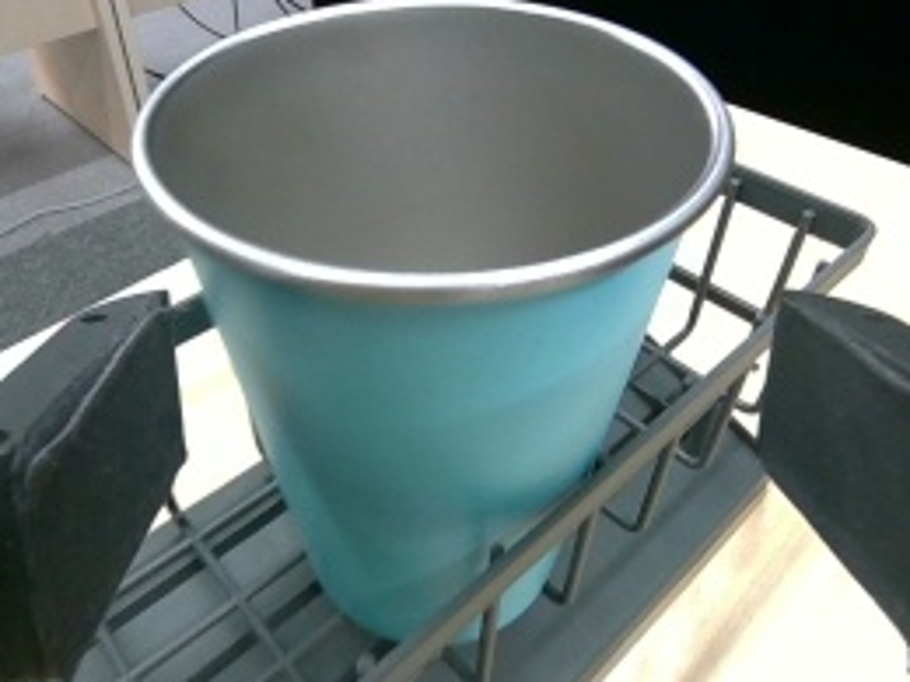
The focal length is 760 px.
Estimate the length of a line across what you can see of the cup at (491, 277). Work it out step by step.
Real size: about 9.6 cm
Edge pixels: (369, 2), (579, 475)
Apparent size = sqrt((579 - 369)^2 + (475 - 2)^2) = 518 px
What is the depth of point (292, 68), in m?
0.14
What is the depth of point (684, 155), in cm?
11.4
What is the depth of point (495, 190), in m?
0.16
